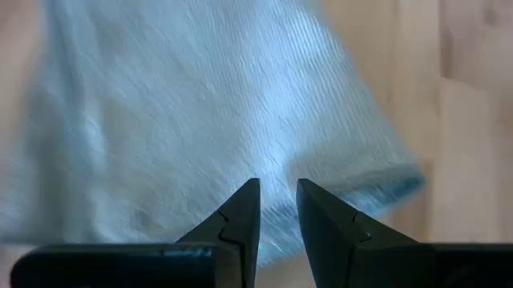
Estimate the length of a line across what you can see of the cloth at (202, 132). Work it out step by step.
Real span ≈ 21.3 cm
Endpoints: (19, 132), (393, 132)
Span in pixels = 393 − 19 = 374 px
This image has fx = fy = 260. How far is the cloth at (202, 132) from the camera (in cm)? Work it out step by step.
Distance from the camera = focal length × real span ÷ span in pixels = 260 × 21.3 ÷ 374 = 14.8 cm
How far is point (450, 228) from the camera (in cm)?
16.2
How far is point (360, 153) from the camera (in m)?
0.163
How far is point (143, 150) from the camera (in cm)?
14.0
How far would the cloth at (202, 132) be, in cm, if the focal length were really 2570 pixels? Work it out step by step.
Distance from the camera = focal length × real span ÷ span in pixels = 2570 × 21.3 ÷ 374 = 146.4 cm
